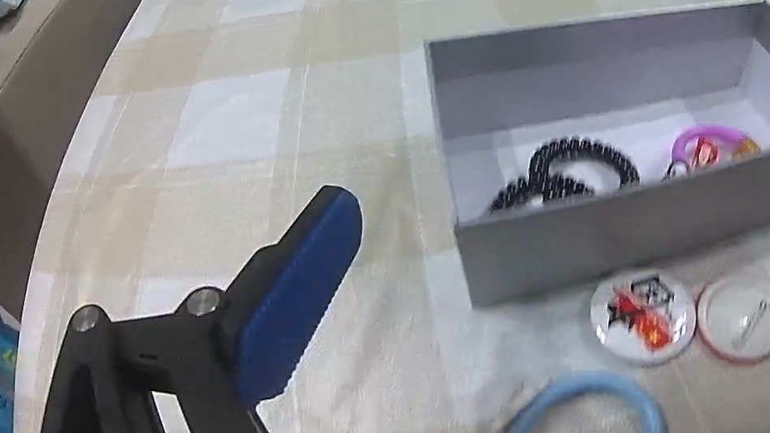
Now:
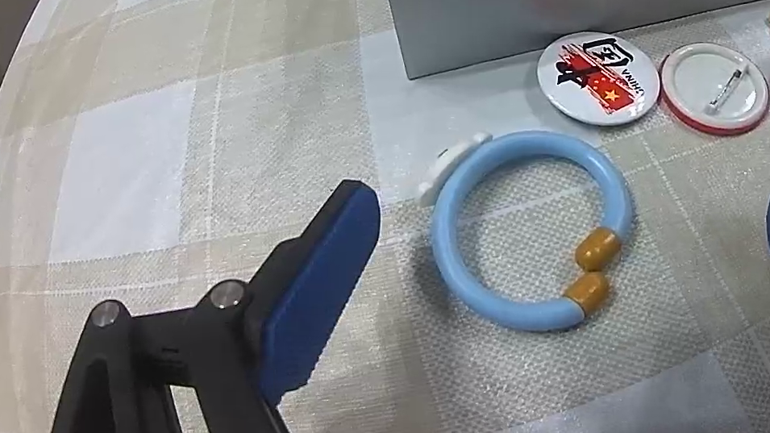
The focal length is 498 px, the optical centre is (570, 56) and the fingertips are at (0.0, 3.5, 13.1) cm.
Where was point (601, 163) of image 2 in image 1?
[643, 396]
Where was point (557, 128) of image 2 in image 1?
[606, 365]
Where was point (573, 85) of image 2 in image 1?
[622, 327]
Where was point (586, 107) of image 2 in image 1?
[632, 348]
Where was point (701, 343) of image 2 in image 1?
out of view
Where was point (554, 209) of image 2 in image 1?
out of view
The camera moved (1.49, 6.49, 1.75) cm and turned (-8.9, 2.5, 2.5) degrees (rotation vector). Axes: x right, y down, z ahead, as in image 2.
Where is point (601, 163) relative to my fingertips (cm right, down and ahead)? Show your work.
In image 1: (643, 396)
Lens distortion: too large to triangulate
Estimated depth ≈ 14.4 cm
Right of the camera = (x - centre x) × depth / focal length = (601 - 570) × 14.4 / 498 = 0.9 cm
Down from the camera = (y - centre y) × depth / focal length = (163 - 56) × 14.4 / 498 = 3.1 cm
Offset = (right, down, depth) - fingertips = (0.9, 3.1, 14.4) - (0.0, 3.5, 13.1) = (0.9, -0.4, 1.3) cm
If I closed now, would that point be between the fingertips? maybe
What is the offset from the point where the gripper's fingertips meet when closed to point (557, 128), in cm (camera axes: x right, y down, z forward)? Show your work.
In image 1: (606, 365)
Lens distortion: too large to triangulate
Estimated depth ≈ 16.0 cm
Right of the camera = (x - centre x) × depth / focal length = (557 - 570) × 16.0 / 498 = -0.4 cm
Down from the camera = (y - centre y) × depth / focal length = (128 - 56) × 16.0 / 498 = 2.3 cm
Offset = (right, down, depth) - fingertips = (-0.4, 2.3, 16.0) - (0.0, 3.5, 13.1) = (-0.4, -1.2, 2.9) cm
If I closed now, would that point be between the fingertips? no
